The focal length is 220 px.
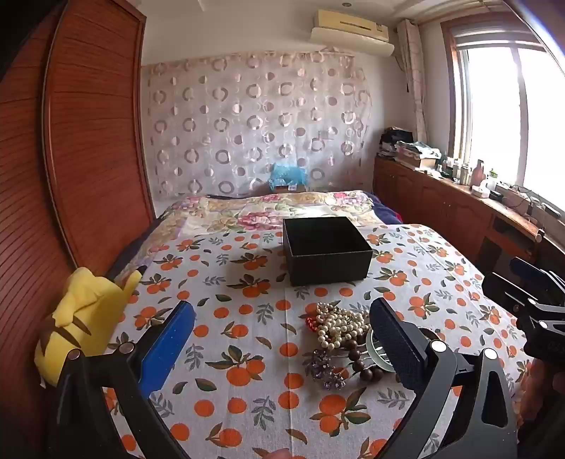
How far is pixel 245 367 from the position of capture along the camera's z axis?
0.692 feet

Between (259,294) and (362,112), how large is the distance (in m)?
2.274

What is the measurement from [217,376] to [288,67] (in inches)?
90.49

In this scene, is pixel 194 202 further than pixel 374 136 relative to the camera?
No

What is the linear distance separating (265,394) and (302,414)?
0.147ft

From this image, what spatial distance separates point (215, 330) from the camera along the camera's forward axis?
0.839 feet

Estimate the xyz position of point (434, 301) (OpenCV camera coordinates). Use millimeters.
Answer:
(248, 100, 280)

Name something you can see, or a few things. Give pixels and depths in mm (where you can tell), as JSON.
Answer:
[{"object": "yellow plush toy", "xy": [85, 314]}, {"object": "pearl necklace", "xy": [339, 327]}, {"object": "floral quilt", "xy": [275, 208], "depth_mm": 1378}, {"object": "orange-print cloth", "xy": [247, 353], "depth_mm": 228}, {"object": "wooden wardrobe", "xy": [71, 159]}]

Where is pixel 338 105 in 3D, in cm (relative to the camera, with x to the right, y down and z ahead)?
(56.8, -135.4, 182.4)

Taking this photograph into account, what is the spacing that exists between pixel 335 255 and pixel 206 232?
0.947 metres

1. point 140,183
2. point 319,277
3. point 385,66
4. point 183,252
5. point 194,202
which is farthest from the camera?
point 385,66

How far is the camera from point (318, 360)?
20.9cm

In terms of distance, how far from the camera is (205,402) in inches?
6.64

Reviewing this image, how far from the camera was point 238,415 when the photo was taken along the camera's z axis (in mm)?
160

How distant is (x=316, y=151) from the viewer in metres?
2.065

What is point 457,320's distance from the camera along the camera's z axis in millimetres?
238

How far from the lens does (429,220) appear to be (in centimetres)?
144.5

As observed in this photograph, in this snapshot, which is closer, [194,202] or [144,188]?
[144,188]
